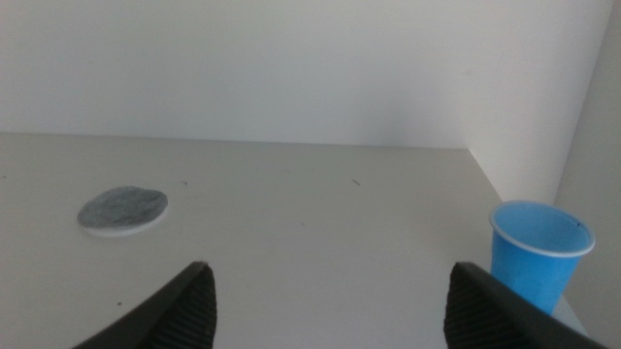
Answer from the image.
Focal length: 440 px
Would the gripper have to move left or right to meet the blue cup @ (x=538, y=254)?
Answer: right
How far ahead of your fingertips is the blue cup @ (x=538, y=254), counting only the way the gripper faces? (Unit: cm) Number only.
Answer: 17.0
